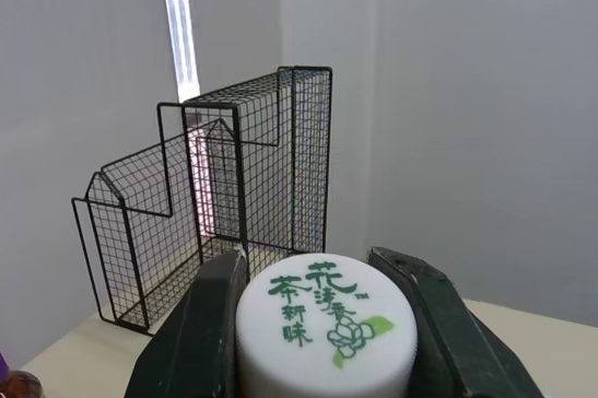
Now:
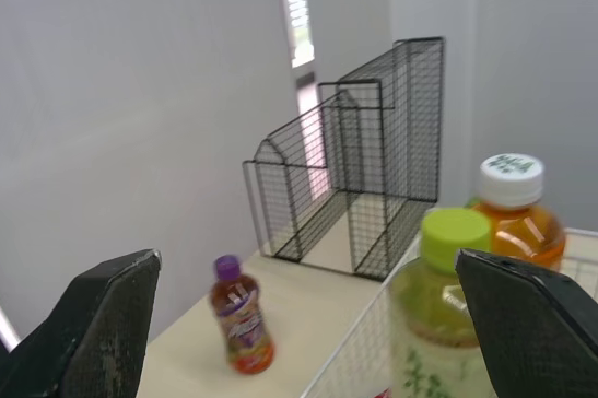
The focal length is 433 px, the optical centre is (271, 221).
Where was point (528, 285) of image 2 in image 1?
on the gripper
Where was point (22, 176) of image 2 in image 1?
out of view
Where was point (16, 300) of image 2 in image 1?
out of view
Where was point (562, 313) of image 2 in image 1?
on the gripper
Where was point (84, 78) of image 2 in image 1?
out of view
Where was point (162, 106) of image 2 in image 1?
out of view
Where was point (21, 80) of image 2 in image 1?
out of view
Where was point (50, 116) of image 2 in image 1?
out of view
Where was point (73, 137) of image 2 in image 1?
out of view
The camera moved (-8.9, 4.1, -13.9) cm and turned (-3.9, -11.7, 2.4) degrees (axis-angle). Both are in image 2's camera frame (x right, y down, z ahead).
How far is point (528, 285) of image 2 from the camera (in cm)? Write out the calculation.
Match in image 1: it moves with the camera, so can't triangulate
Estimated depth ~ 7.5 cm
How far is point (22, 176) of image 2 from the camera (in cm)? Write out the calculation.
Match in image 1: out of view, so can't triangulate
Estimated depth ~ 57.6 cm
